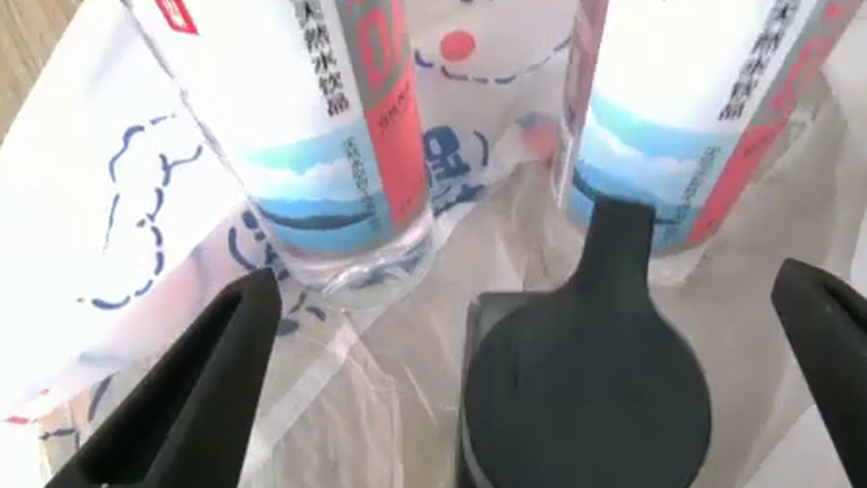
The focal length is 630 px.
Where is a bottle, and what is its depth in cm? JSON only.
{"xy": [279, 45], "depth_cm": 12.5}
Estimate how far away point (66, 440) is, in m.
0.214
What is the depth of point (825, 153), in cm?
24.0
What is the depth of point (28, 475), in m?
0.203
